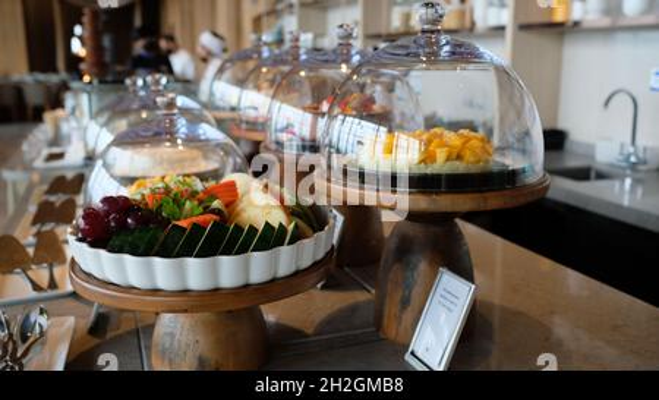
<question>Measure longest side of the fruit platter near (x=198, y=233). Round it.</question>
<answer>28 centimetres.</answer>
<question>how long is the small white sign card near (x=441, y=323) actually, not in the image
Round it.</question>
<answer>11 centimetres.</answer>
<question>To pick up the small white sign card near (x=441, y=323), how wide is it across? Round it.</question>
<answer>5 centimetres.</answer>
<question>What is the length of the serving platter near (x=201, y=265) at its widest or tallest, whichever is longer? Round it.</question>
<answer>25 centimetres.</answer>
<question>how long is the thing, the wooden pedestal stand near (x=205, y=318)
Round it.</question>
<answer>28 centimetres.</answer>
<question>Which object lies further away from the lens, the glass cloche dome near (x=164, y=153) or the wooden pedestal stand near (x=205, y=318)?</question>
<answer>The glass cloche dome.</answer>
<question>Find the depth of the small white sign card near (x=441, y=323). Round it.</question>
<answer>112 centimetres.</answer>
